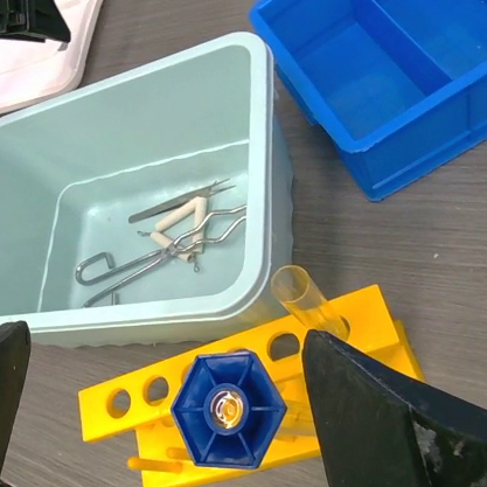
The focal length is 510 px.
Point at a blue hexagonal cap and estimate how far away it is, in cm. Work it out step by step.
Pixel: (229, 408)
Endpoints: (201, 465), (255, 355)
Apparent size = √((255 - 201)² + (465 - 355)²) = 123 px
Real size ≈ 5.7 cm
Distance = focal length × real size / apparent size = 510 × 5.7 / 123 = 23.6 cm
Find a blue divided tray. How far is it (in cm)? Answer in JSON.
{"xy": [415, 75], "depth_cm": 42.2}
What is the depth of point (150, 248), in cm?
51.7
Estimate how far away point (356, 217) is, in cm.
42.3
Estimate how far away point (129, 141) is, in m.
0.48
